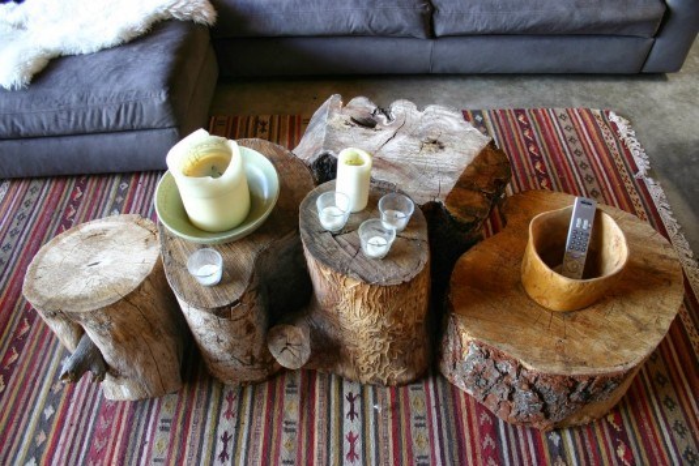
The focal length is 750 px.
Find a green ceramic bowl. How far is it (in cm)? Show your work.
Pixel: (252, 221)
Opposite edges: (161, 221), (278, 186)
Size in the image = √((278 - 161)² + (221 - 186)²) = 122 px
Real size ≈ 28.1 cm
Depth = focal length · real size / size in the image = 750 · 28.1 / 122 = 172.7 cm
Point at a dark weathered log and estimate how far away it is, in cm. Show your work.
Pixel: (247, 281)
Opposite edges: (213, 375), (289, 153)
Size in the image = √((289 - 213)² + (375 - 153)²) = 235 px
Real size ≈ 54.4 cm
Depth = focal length · real size / size in the image = 750 · 54.4 / 235 = 173.6 cm
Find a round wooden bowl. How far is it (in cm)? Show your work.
Pixel: (553, 257)
Opposite edges: (521, 278), (625, 243)
Size in the image = √((625 - 521)² + (278 - 243)²) = 110 px
Real size ≈ 24.4 cm
Depth = focal length · real size / size in the image = 750 · 24.4 / 110 = 166.4 cm
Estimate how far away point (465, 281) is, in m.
1.753
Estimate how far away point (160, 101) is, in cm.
221.2
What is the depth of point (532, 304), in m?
1.713
